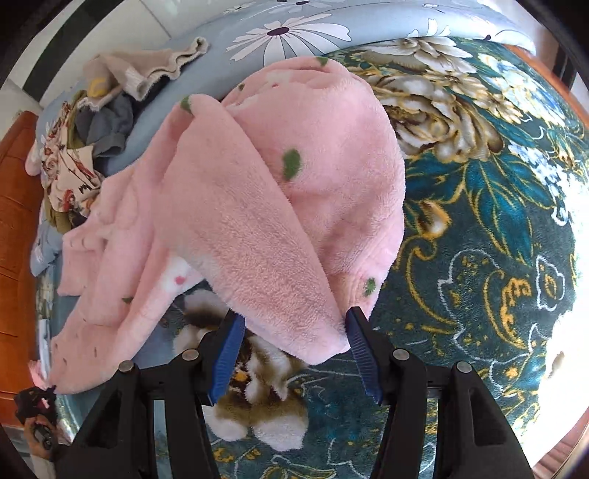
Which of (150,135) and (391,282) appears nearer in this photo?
(391,282)

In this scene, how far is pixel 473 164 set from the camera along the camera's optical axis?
0.149 m

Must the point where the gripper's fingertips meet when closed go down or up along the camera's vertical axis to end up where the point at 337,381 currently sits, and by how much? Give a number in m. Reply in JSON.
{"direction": "down", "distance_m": 0.057}

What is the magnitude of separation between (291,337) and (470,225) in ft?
0.528

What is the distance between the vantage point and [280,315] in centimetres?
10.4

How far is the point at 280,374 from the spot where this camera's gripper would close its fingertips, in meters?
0.065

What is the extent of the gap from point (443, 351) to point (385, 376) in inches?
3.77

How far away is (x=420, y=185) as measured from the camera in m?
0.163

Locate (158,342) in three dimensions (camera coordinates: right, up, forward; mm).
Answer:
(-149, -98, 203)

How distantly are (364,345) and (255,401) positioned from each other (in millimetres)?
127

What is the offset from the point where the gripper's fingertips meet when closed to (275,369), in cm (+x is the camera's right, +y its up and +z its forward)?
(-1.6, -5.4, 3.1)

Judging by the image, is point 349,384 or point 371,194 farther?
point 349,384

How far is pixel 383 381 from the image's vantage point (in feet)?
0.216

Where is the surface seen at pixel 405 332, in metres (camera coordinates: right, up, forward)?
(0.079, -0.055, 0.138)

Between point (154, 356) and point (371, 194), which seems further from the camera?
point (154, 356)

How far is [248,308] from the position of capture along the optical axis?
0.335ft

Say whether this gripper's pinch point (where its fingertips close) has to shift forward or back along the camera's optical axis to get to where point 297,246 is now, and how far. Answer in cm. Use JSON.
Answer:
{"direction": "back", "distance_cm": 2.7}

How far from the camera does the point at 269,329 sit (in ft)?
0.346

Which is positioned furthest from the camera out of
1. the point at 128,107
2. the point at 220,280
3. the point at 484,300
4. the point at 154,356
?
the point at 128,107

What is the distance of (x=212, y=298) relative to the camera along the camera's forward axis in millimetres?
195

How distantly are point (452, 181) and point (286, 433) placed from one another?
254mm

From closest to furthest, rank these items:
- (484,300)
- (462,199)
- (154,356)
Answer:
(484,300) → (462,199) → (154,356)

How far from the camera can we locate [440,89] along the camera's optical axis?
18.2cm

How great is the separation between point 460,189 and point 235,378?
251 mm

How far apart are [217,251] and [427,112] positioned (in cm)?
24.8

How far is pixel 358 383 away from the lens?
0.457 feet

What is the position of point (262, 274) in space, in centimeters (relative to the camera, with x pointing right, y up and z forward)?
(-1.4, -1.0, 10.1)
